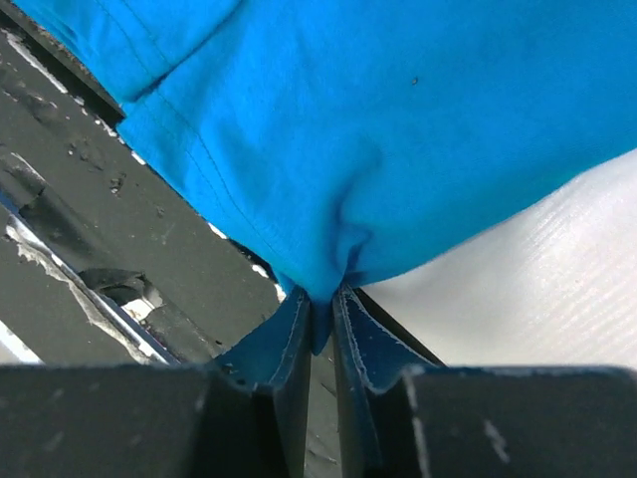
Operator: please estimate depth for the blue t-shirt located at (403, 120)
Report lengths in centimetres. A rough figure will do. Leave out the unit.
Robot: 13
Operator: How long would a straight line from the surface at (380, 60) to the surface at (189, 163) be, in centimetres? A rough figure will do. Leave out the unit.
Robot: 7
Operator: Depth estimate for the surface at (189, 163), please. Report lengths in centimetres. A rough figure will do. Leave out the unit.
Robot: 14
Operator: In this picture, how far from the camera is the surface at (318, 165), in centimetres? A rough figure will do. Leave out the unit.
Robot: 13
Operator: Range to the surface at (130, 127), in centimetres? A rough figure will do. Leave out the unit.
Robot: 15
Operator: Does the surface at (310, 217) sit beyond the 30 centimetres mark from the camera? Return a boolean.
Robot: false
